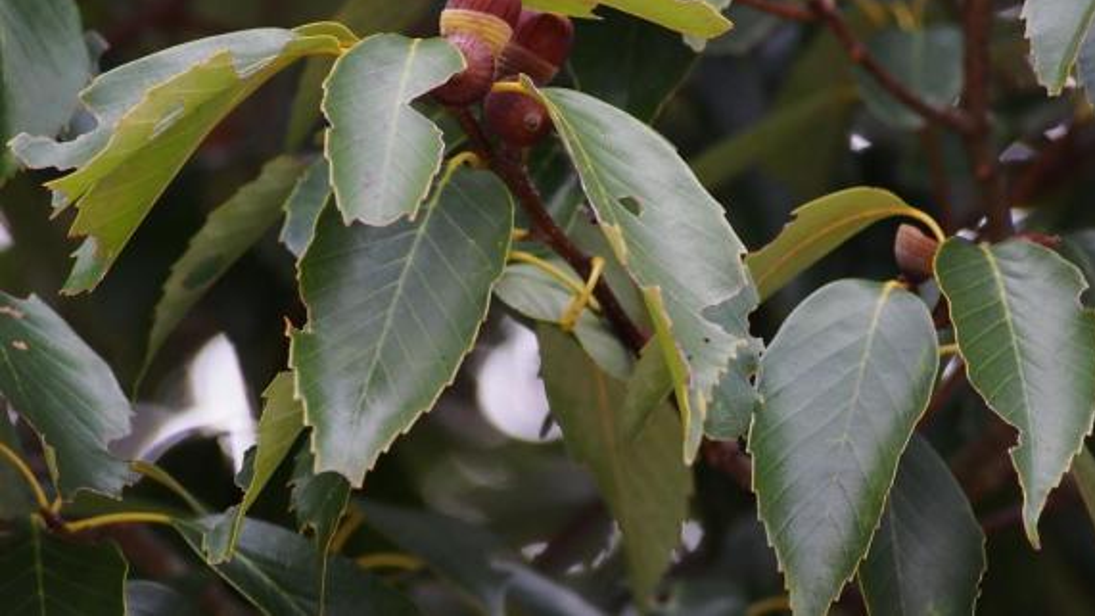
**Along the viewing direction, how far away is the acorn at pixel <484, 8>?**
Roughly 61.4 centimetres.

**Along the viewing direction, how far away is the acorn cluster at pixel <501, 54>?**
Roughly 62.8 centimetres.

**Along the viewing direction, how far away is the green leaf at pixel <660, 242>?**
Roughly 58.5 centimetres.

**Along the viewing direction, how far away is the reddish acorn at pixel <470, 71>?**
Roughly 60.6 centimetres.

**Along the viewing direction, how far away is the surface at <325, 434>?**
Roughly 58.5 centimetres.

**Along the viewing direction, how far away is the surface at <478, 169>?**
Roughly 64.1 centimetres.

